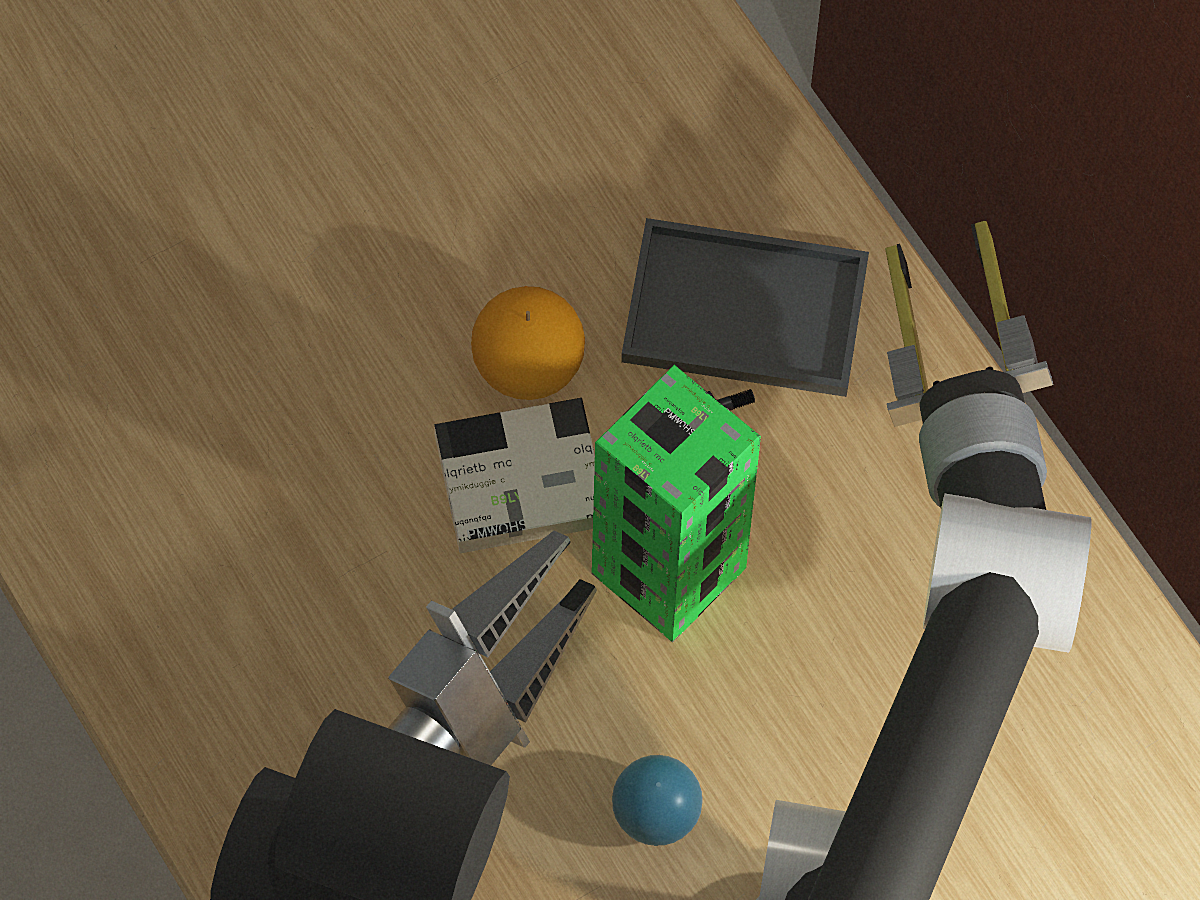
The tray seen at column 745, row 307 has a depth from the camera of two hundred eighty-three centimetres.
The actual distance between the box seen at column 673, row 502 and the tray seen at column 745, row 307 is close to thirty-one centimetres.
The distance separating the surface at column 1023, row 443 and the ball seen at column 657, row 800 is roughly thirty-two centimetres.
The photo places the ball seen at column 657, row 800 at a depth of two hundred sixty-three centimetres.
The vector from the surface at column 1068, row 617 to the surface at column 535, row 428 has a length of forty-one centimetres.
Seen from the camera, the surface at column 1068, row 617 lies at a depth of two hundred fifty-four centimetres.
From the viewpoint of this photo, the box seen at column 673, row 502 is two hundred fifty-five centimetres away.
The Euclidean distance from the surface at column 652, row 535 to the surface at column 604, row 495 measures four centimetres.
